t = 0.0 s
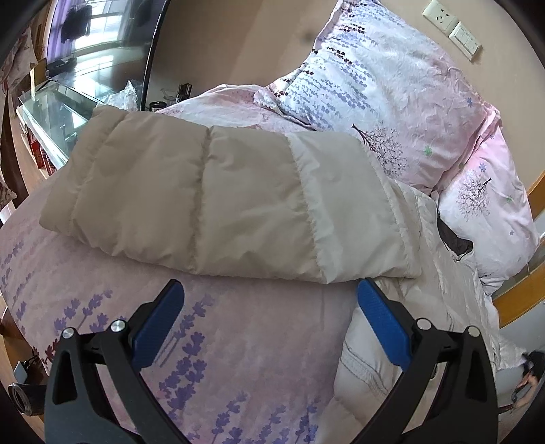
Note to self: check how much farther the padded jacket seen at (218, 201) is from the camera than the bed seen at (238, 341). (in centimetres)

2.6

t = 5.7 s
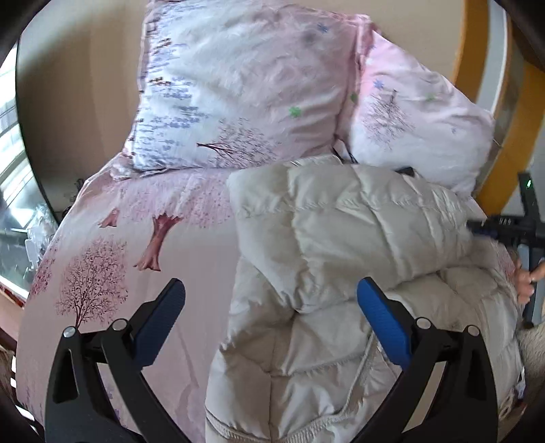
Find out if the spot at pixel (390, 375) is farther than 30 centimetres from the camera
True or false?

False

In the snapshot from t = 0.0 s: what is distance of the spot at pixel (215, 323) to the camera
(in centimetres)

12.5

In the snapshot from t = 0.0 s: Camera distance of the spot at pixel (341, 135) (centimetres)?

23.6

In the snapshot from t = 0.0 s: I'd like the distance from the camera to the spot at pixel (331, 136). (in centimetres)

23.4

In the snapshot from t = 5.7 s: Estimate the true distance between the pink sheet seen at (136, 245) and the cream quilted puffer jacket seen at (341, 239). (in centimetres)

24.8

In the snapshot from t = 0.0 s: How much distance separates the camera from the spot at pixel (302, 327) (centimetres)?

14.8

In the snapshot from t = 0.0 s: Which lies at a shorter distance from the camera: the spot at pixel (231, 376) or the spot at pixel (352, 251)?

spot at pixel (231, 376)

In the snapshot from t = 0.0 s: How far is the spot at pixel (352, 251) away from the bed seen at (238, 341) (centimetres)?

10.8

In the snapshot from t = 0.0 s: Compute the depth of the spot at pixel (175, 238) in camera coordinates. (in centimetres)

12.5

